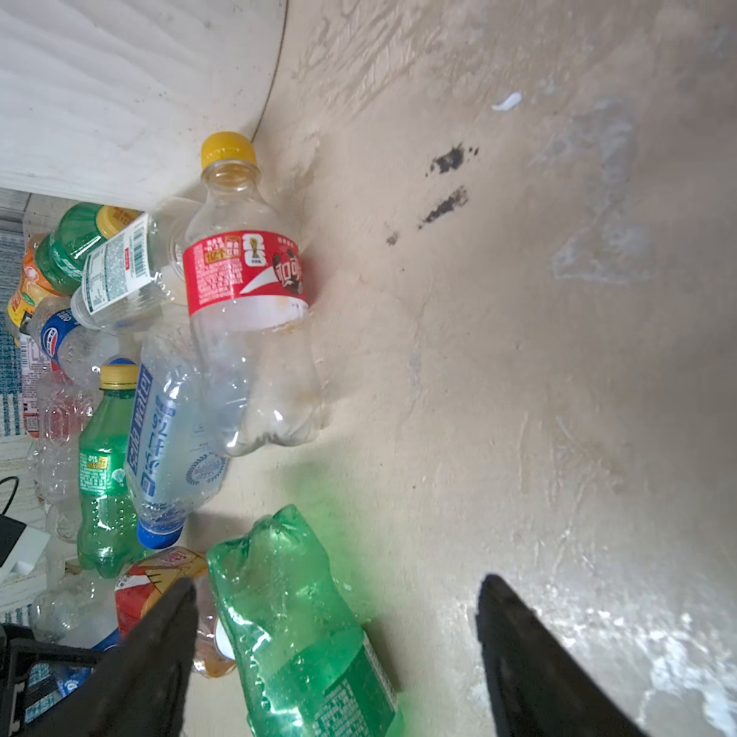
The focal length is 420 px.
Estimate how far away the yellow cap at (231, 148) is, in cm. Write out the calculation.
Physical size ≈ 2.7 cm
Edge pixels: (201, 150), (252, 147)
Apparent size = √((252 − 201)² + (150 − 147)²) = 51 px
Distance = focal length × physical size ÷ apparent size = 420 × 2.7 ÷ 51 = 22.2 cm
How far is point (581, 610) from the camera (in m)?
0.145
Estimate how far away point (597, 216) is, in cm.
14.0
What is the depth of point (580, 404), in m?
0.144
